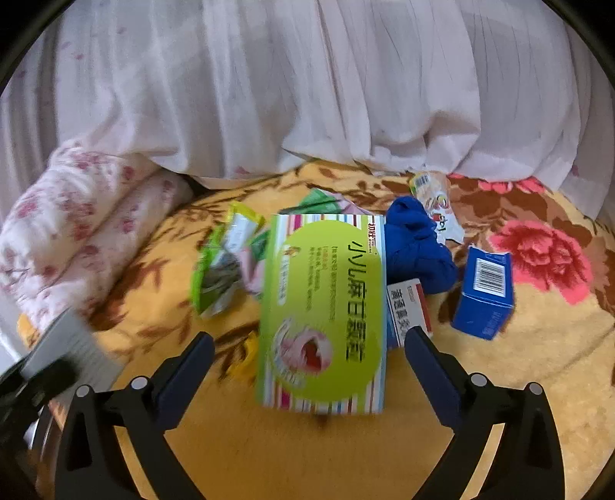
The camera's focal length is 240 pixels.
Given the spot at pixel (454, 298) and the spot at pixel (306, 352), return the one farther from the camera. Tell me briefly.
The spot at pixel (454, 298) sits farther back.
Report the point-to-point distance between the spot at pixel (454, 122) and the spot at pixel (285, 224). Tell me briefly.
15.5 in
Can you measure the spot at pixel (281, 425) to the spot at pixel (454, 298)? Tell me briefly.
Straight line: 7.8 in.
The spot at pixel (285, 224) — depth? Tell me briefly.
Roughly 6.8 in from the viewpoint.
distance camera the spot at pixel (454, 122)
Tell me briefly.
About 12.3 in.
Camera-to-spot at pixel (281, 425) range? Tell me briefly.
Depth: 5.5 in.
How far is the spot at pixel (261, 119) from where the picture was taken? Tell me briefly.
I'd estimate 16.1 in.
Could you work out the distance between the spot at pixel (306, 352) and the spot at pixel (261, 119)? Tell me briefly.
~17.9 in
